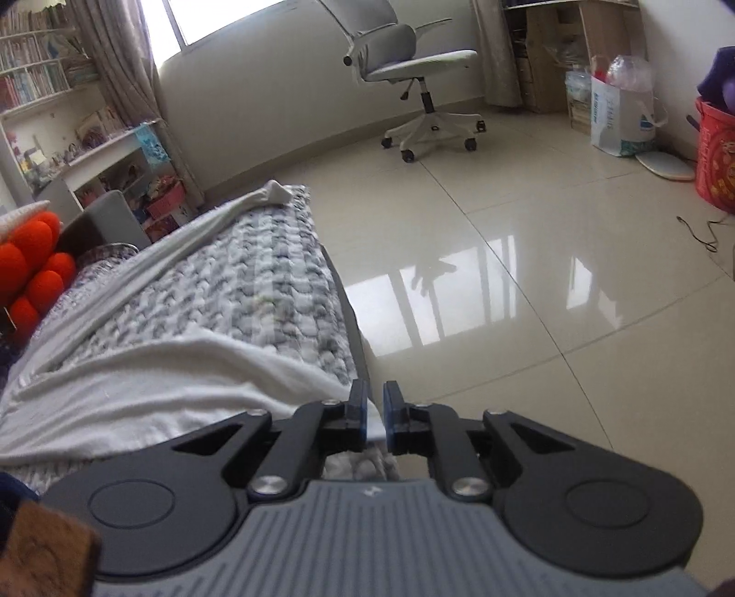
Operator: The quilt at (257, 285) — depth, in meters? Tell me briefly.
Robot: The distance between the lens and the quilt at (257, 285) is 0.284 m.
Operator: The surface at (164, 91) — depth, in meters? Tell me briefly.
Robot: The distance between the lens and the surface at (164, 91) is 1.572 m.
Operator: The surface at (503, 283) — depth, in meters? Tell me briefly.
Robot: The distance between the lens and the surface at (503, 283) is 0.733 m.
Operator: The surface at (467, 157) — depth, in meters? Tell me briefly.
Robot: The distance between the lens and the surface at (467, 157) is 1.336 m.
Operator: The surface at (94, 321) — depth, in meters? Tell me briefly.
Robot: The distance between the lens and the surface at (94, 321) is 0.342 m.
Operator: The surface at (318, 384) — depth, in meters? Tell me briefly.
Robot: The distance between the lens and the surface at (318, 384) is 0.210 m.
